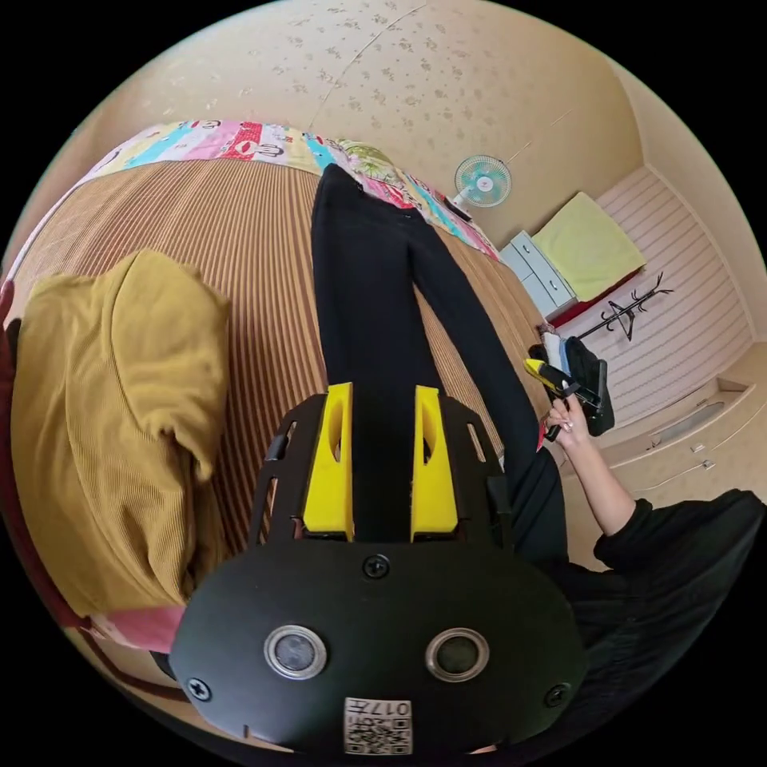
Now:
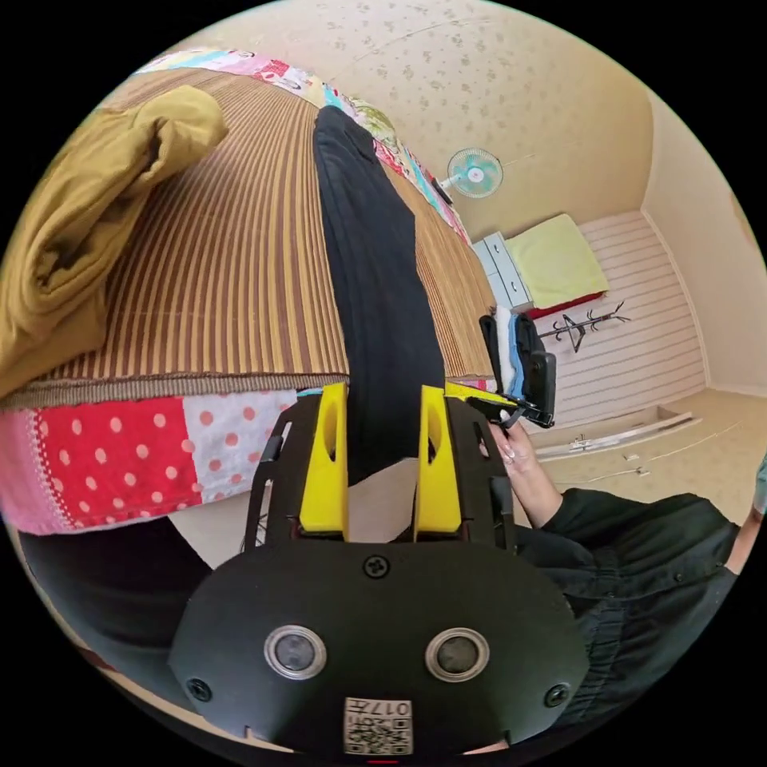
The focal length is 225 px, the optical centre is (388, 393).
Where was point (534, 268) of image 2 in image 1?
[568, 259]
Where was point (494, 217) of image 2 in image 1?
[514, 219]
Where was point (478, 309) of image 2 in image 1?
[525, 334]
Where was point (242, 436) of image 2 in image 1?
hidden
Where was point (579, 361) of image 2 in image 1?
[635, 347]
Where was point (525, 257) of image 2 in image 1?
[556, 250]
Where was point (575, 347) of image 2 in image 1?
[628, 334]
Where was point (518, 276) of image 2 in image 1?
[554, 272]
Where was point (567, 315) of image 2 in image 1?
[613, 300]
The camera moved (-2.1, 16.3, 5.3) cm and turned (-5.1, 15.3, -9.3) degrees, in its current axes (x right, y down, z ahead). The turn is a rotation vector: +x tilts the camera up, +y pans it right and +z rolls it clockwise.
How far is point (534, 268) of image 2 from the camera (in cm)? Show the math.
Same point in image 1: (568, 259)
Lens distortion: too large to triangulate
Depth ≈ 268.4 cm
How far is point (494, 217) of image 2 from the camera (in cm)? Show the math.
Same point in image 1: (514, 219)
Lens distortion: too large to triangulate
Depth ≈ 240.0 cm
